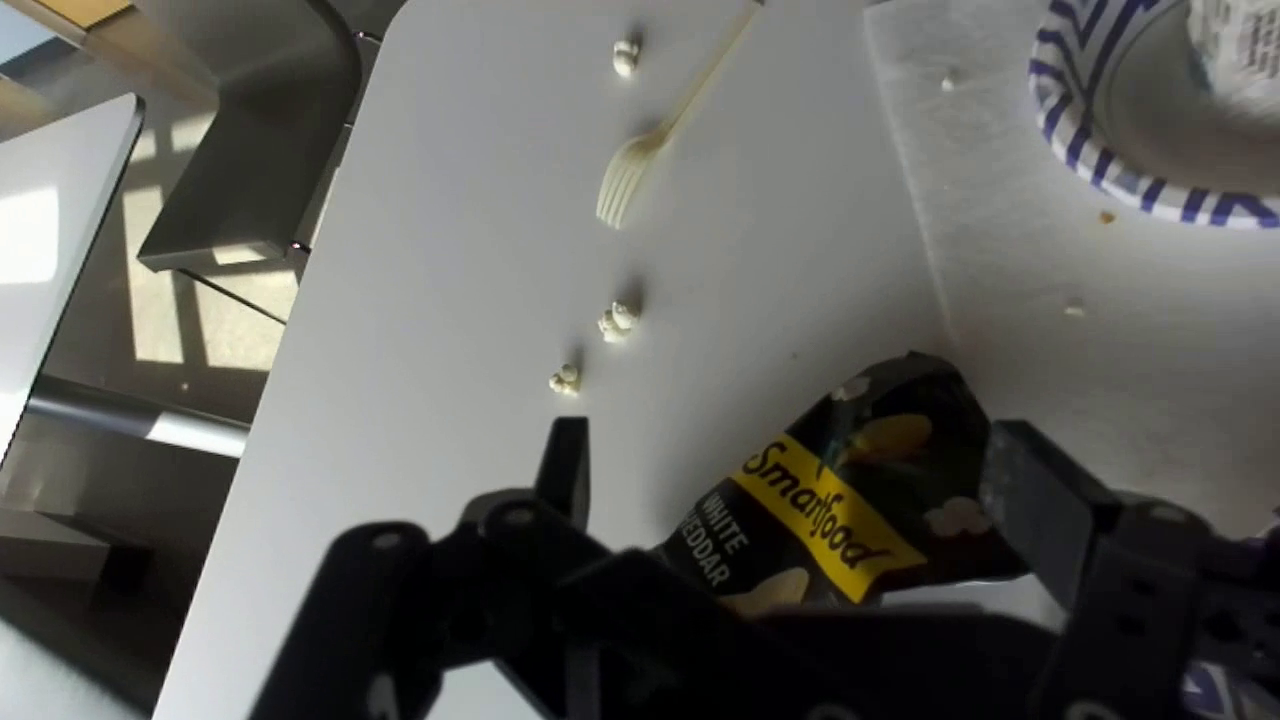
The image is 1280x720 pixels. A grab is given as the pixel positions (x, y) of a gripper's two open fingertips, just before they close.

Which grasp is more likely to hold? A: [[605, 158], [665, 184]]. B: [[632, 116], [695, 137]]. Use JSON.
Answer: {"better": "A", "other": "misses"}

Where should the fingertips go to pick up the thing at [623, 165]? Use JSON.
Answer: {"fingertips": [[599, 160], [668, 189]]}

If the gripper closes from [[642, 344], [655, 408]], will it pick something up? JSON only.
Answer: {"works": false, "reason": "misses"}

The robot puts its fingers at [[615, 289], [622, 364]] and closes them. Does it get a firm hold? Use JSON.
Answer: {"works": true}

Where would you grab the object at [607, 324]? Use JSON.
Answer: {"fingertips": [[616, 298], [626, 353]]}

